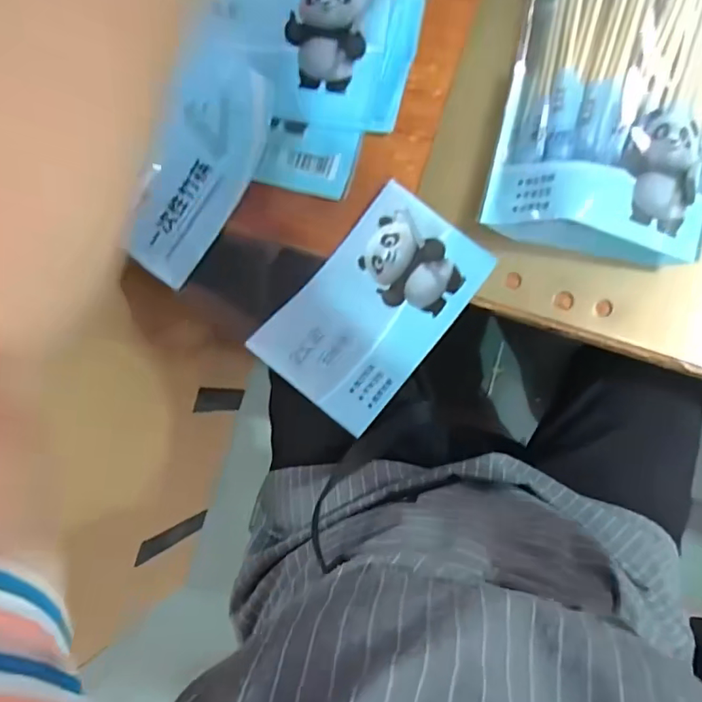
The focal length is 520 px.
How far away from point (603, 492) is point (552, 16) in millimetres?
423

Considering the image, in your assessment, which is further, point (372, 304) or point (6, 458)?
point (372, 304)

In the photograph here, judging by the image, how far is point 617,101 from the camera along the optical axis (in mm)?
414

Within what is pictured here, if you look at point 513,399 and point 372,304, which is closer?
point 372,304

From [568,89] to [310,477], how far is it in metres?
0.383

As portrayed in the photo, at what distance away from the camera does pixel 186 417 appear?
825 mm

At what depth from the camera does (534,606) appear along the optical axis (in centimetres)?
21.6

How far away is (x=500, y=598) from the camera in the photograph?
8.59 inches

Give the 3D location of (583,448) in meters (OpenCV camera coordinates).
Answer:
(0.237, 0.101, 0.508)

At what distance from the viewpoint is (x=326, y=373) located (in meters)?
0.476

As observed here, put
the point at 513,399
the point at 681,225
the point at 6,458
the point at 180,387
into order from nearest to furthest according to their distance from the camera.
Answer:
1. the point at 6,458
2. the point at 681,225
3. the point at 180,387
4. the point at 513,399

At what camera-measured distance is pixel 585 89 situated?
1.384 ft

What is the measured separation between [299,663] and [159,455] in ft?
2.051

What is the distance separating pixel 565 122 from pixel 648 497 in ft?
1.152

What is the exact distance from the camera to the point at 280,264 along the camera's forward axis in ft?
2.696

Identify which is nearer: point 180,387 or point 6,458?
point 6,458

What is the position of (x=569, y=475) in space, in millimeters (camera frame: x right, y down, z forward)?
(222, 128, 505)

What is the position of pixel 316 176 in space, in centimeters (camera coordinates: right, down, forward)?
(-2.8, -15.2, 49.4)

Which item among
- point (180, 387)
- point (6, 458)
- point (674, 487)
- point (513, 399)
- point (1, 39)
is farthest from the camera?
point (513, 399)

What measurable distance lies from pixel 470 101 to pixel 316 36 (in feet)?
0.474

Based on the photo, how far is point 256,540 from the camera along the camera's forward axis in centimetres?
47.8

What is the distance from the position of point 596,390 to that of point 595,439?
0.050 metres

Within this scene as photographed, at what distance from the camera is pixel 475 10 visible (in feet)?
1.614
